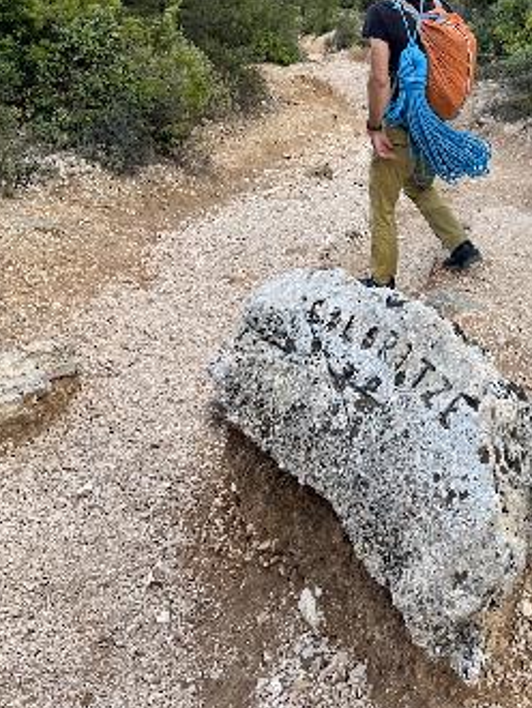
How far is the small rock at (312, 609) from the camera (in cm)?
418.0
